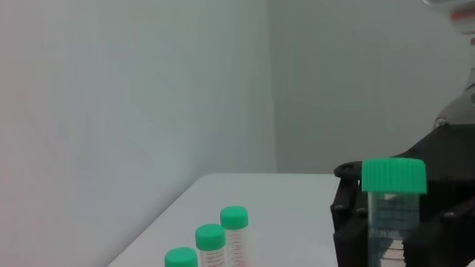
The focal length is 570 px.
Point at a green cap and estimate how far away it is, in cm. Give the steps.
Pixel: (234, 215)
Edge pixels: (220, 218), (247, 218)
Span in the image = 247 - 220 = 27 px
True span ≈ 1.9 cm
Distance from the camera = focal length × true span / span in the image = 570 × 1.9 / 27 = 40.1 cm
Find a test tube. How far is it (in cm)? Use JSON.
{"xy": [180, 260], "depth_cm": 33.7}
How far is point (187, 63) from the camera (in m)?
0.75
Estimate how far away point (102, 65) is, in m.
0.58
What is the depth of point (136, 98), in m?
0.63
